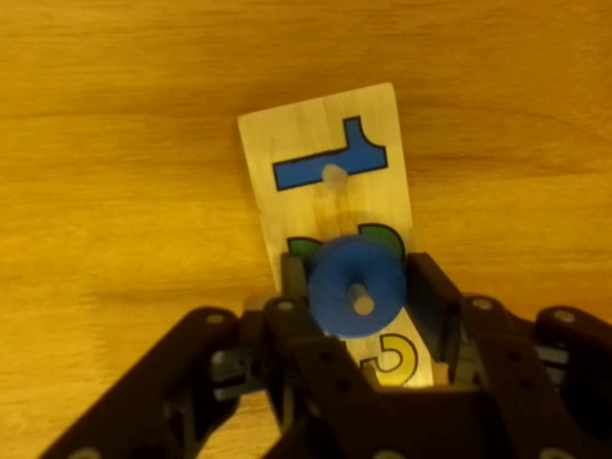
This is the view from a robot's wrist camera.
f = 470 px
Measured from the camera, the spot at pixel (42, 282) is 0.17m away.
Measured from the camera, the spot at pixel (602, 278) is 0.20m away.
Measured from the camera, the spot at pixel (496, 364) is 0.10m away.
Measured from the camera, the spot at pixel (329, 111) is 0.16m away.
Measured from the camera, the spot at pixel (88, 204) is 0.17m away.
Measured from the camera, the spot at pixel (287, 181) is 0.17m away.
